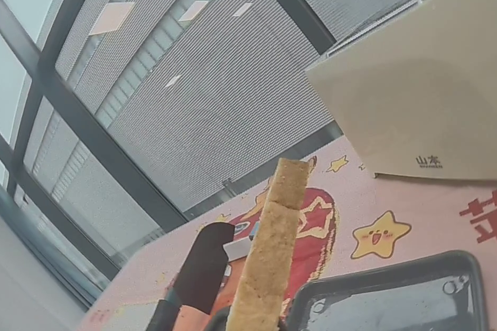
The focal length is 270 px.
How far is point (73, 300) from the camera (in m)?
2.94
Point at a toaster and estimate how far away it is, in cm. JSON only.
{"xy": [454, 83], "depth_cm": 16.2}
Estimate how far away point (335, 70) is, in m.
0.25
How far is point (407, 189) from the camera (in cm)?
26.7
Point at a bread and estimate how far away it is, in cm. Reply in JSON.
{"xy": [265, 256], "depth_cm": 8.1}
